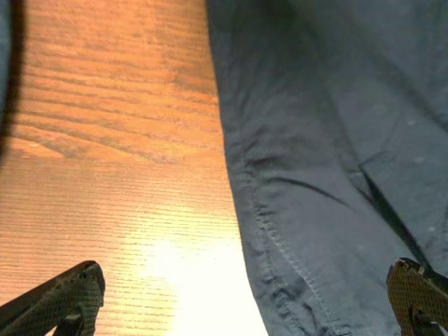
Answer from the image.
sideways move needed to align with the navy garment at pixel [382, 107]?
right by 0.128 m

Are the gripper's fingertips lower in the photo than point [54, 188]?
yes

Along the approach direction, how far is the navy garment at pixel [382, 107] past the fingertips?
0.213 m

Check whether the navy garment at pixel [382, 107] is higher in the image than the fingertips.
yes

